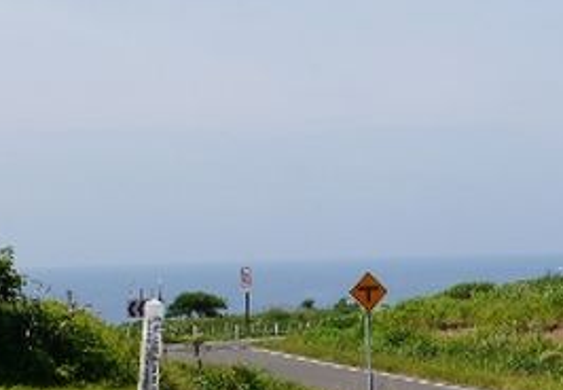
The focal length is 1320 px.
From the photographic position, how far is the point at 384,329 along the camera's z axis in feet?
139

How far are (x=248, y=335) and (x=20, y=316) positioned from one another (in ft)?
118

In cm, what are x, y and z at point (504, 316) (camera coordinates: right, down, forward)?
(656, 358, 3983)

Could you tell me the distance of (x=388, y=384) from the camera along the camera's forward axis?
30.4 meters

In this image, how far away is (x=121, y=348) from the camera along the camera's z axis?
21974mm

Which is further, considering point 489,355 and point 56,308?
point 489,355

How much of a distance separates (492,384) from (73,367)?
458 inches

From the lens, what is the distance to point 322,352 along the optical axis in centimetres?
4153

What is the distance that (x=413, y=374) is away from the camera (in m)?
32.9

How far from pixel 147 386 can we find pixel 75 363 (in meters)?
10.7

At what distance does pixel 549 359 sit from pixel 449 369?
8.13ft

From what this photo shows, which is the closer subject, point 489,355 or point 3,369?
point 3,369

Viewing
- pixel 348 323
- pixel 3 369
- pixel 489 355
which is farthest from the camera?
pixel 348 323

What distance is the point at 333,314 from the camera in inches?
2309

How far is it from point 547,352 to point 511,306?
304 inches

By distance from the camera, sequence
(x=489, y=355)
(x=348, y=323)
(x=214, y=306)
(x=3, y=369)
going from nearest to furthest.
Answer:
(x=3, y=369)
(x=489, y=355)
(x=348, y=323)
(x=214, y=306)

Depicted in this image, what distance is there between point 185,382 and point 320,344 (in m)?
21.0

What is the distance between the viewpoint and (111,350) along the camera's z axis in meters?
21.2

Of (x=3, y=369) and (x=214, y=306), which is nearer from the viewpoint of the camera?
(x=3, y=369)

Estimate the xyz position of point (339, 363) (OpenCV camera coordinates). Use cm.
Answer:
(165, 483, 3842)

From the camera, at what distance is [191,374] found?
81.1 feet

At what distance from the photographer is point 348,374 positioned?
3418cm

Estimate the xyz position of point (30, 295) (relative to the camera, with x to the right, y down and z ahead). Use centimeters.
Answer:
(-400, 161, 2093)
